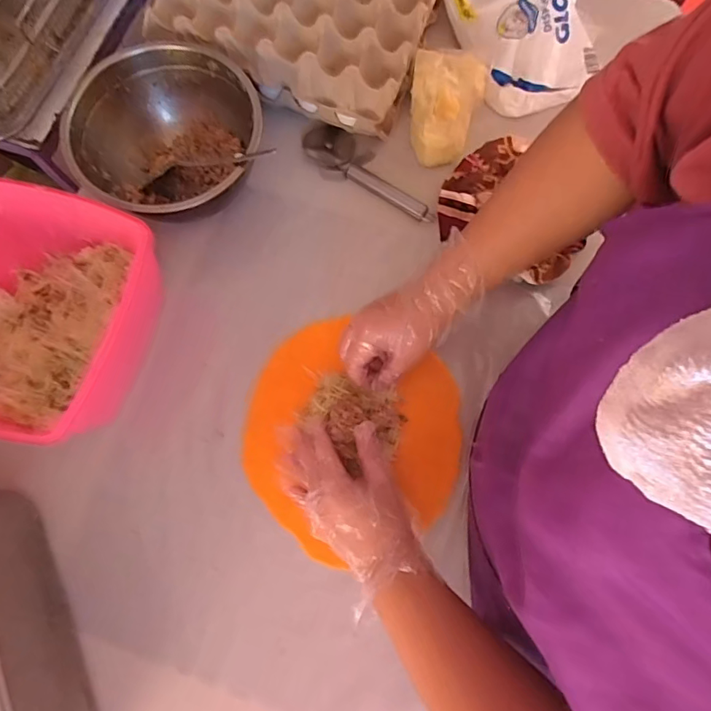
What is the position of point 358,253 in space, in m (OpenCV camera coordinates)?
(0.004, -0.119, 0.557)

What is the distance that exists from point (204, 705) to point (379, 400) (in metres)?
0.32

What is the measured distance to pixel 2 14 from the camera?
51.1 centimetres

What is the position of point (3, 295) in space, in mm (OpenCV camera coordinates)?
(-355, -60, 482)

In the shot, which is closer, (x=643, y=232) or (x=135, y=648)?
(x=643, y=232)

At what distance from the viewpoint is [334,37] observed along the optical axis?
0.52 meters

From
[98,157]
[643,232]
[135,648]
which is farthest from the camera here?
[98,157]

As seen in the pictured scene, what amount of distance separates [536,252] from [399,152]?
27.1 cm

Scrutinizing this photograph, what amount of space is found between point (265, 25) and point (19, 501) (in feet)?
1.84

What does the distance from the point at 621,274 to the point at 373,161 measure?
0.40m

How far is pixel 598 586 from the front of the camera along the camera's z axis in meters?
0.18

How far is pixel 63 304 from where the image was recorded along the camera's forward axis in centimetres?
48.6

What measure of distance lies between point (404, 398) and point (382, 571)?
0.18 m

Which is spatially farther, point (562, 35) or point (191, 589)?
point (562, 35)

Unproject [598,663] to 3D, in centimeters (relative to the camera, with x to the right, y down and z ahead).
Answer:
(9.3, 11.8, 18.3)

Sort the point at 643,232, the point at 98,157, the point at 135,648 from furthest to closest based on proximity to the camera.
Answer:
1. the point at 98,157
2. the point at 135,648
3. the point at 643,232

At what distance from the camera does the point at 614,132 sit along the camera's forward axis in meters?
0.32

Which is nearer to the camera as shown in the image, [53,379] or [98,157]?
[53,379]

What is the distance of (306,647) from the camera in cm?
44.8

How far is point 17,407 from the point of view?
0.42 metres

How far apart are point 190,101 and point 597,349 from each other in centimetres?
53.0

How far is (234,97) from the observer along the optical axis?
0.53m

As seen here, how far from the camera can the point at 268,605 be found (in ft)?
1.52
